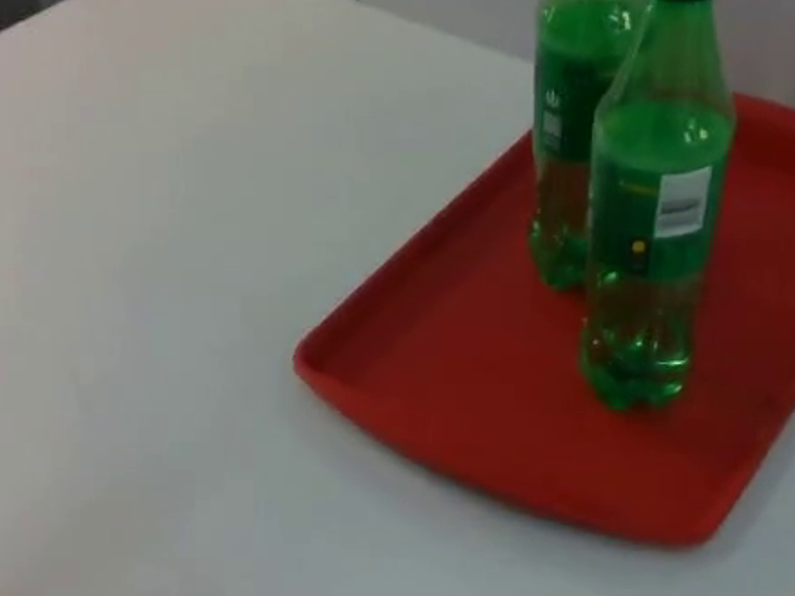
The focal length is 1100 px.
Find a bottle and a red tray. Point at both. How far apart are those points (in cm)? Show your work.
Bottle: pixel (663, 127), depth ≈ 47.5 cm
Red tray: pixel (446, 357), depth ≈ 63.0 cm
Offset across the image ≈ 12.8 cm
Depth offset = 63.0 − 47.5 = 15.5 cm
Total distance = √(offset across the image² + depth offset²) = √(12.8² + 15.5²) = 20.1 cm
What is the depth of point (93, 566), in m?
0.542
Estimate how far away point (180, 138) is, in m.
0.801
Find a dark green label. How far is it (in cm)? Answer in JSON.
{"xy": [571, 86], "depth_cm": 56.4}
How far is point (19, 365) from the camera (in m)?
0.642
